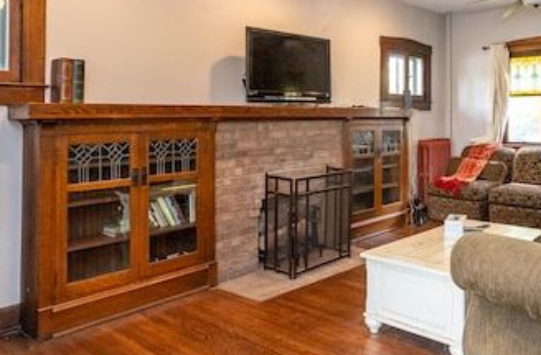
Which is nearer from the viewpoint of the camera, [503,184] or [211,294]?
[211,294]

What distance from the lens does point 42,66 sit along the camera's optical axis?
3229 mm

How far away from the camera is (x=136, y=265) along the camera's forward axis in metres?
3.48

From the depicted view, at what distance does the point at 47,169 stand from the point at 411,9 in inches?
173

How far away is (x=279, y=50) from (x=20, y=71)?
184cm

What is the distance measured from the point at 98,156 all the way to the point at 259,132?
125 centimetres

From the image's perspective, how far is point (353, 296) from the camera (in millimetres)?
3462

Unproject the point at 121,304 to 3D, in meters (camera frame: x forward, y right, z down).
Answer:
(3.43, -0.87, 0.75)

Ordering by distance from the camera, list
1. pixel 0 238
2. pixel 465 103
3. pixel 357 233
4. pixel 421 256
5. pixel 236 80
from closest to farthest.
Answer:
pixel 421 256
pixel 0 238
pixel 236 80
pixel 357 233
pixel 465 103

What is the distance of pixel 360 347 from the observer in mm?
2753

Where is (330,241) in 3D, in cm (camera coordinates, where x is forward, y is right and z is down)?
(442, 54, 55)

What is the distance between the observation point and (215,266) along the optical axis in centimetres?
384

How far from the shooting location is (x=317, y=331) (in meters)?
2.99

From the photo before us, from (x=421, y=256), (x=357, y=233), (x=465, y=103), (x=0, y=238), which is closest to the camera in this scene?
(x=421, y=256)

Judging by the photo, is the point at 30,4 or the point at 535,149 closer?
the point at 30,4

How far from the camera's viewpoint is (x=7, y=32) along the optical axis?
3.13 meters

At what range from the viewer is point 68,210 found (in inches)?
127

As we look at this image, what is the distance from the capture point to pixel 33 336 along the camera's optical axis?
319 cm

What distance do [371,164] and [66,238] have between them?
9.57ft

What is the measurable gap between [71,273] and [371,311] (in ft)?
5.77

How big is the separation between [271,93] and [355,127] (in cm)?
110

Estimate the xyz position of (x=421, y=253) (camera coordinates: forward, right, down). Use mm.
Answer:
(2842, 871, 436)
